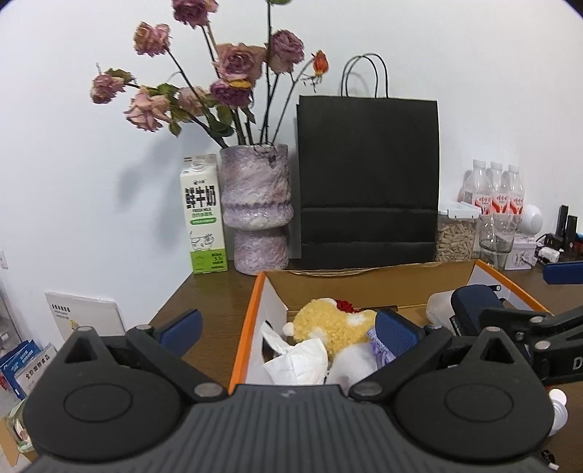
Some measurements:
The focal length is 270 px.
The cardboard box @ 251,309 is how far from the camera? (Unit: millimetres) Answer in a sentence.
Answer:
The distance from the camera to the cardboard box @ 251,309 is 270 millimeters.
Estimate how far from the lens the crumpled tissue @ 297,364 is. (Unit: millimetres) Answer in a sentence.
Answer:
From where the picture was taken, the crumpled tissue @ 297,364 is about 228 millimeters away.
What's the as-the-crow-flies distance from the cardboard box @ 251,309 to the crumpled tissue @ 297,364? (Unit: millimetres) Answer in a sentence.
Answer:
A straight line from the cardboard box @ 251,309 to the crumpled tissue @ 297,364 would be 74 millimeters long.
Compute the depth of the spot at 203,179 in camera coordinates. (Unit: millimetres) Answer in a sentence.
Answer:
From the viewpoint of this photo, the spot at 203,179 is 491 millimeters away.
Give an estimate of the distance between the spot at 203,179 and the spot at 192,183. (Unit: millimetres) Answer in a sentence.
Answer:
The vector from the spot at 203,179 to the spot at 192,183 has a length of 21 millimeters.
Along the optical axis, what's the offset from the spot at 344,422 to the spot at 139,78? (Unit: millimetres) Answer in a sentence.
Answer:
With the spot at 344,422 set to zero depth, the spot at 139,78 sits at 469 millimeters.
